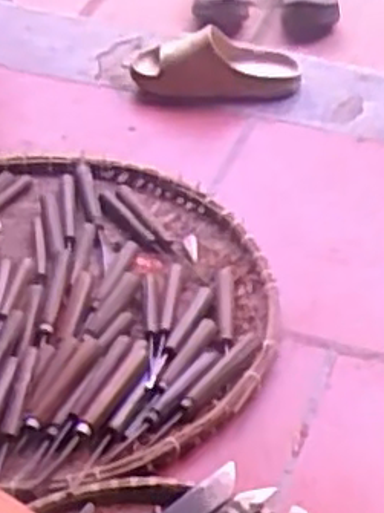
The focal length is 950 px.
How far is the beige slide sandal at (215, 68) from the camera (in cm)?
132.9
